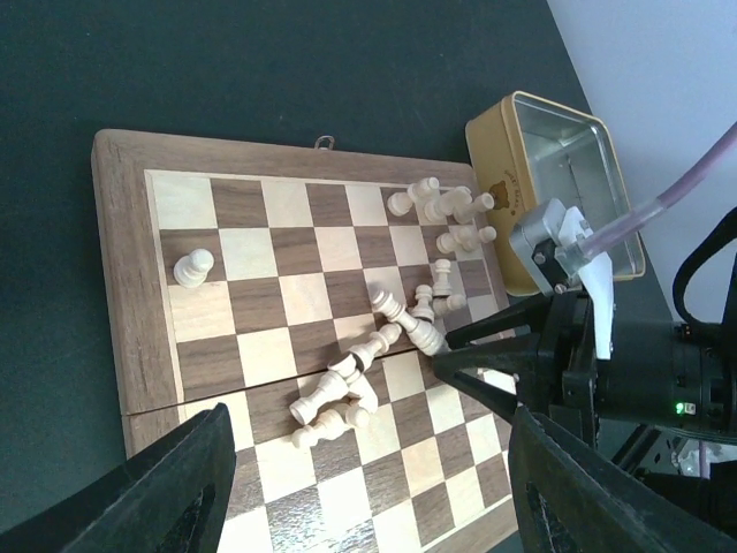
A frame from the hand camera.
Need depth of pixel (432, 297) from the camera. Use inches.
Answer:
12.8 inches
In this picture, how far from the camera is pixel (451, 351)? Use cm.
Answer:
29.1 centimeters
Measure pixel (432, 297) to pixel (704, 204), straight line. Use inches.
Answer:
20.1 inches
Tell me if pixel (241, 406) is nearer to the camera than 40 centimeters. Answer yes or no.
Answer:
yes
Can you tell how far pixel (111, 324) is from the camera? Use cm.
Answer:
22.2 centimeters
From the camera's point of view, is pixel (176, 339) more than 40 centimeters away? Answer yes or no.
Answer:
no
